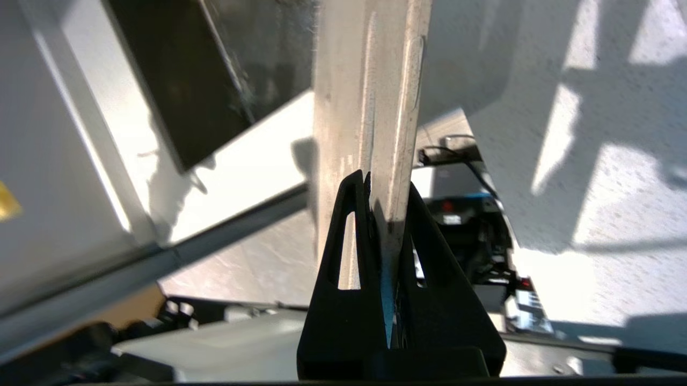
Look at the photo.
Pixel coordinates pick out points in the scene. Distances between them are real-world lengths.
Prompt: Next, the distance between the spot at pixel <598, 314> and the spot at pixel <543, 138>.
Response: roughly 16.0 centimeters

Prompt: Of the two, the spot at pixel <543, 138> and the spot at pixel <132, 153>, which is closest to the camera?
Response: the spot at pixel <543, 138>

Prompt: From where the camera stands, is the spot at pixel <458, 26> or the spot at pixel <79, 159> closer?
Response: the spot at pixel <458, 26>

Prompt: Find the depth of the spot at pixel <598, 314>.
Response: roughly 29.4 centimeters

